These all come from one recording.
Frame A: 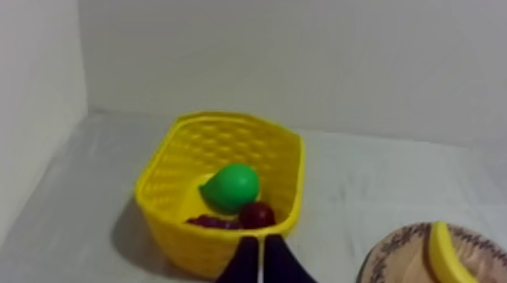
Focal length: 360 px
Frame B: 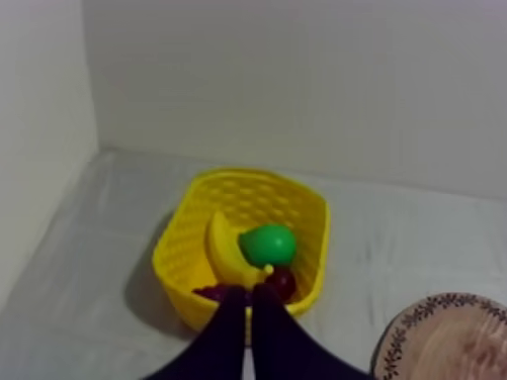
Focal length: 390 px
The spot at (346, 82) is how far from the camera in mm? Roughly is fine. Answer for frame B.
631 mm.
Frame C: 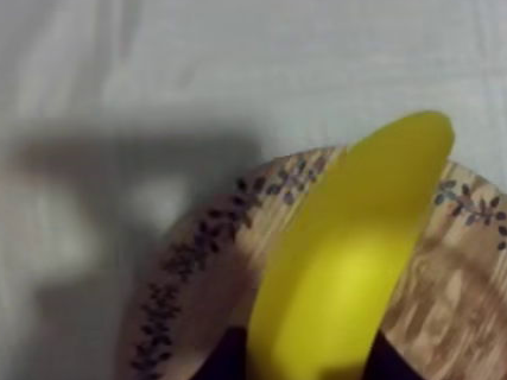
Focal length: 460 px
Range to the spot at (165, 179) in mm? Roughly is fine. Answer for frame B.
692 mm.
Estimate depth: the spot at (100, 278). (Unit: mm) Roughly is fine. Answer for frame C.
297 mm.
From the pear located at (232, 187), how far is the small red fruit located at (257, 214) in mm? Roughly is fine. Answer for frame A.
58 mm.
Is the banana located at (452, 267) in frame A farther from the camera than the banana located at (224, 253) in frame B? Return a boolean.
False
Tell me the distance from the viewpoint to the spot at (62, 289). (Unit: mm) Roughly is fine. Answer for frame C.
297 mm.
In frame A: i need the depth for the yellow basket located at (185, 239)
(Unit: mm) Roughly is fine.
355 mm.
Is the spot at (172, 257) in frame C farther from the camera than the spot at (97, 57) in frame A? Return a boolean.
False
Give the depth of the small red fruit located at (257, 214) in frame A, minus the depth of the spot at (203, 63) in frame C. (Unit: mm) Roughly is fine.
150 mm.
